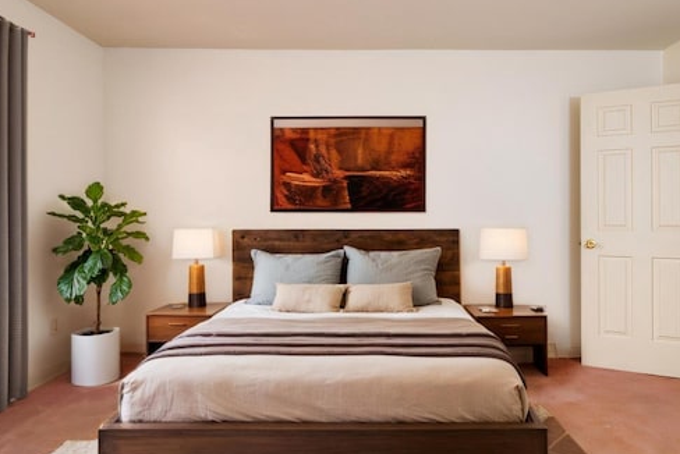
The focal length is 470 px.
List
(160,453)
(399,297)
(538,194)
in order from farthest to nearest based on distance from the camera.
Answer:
1. (538,194)
2. (399,297)
3. (160,453)

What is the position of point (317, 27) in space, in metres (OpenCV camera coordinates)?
(-0.17, -1.46, 3.43)

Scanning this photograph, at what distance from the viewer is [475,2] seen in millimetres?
2995

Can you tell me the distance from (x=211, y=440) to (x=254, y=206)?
7.87 ft

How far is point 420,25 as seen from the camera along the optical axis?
338 centimetres

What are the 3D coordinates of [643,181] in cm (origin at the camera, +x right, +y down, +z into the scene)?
(231, -35, 353)

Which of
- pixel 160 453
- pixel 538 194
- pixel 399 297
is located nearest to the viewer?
pixel 160 453

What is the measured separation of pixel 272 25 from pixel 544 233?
107 inches

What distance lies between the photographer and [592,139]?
3671 mm

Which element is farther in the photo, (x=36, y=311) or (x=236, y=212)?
(x=236, y=212)

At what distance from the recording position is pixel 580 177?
379cm

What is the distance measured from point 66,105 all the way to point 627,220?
4.37 m

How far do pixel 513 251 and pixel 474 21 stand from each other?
1.70 m

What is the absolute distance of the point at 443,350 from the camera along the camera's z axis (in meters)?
2.11

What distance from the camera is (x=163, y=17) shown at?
3.31m

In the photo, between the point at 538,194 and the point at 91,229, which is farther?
the point at 538,194

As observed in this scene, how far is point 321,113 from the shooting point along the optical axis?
3.92 meters

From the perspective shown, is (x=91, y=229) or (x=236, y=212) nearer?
(x=91, y=229)

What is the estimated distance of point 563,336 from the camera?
155 inches

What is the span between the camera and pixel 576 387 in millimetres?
3235

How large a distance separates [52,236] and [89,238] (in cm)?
40

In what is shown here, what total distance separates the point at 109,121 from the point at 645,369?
186 inches

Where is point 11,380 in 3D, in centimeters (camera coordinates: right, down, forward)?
(-204, 96, 295)
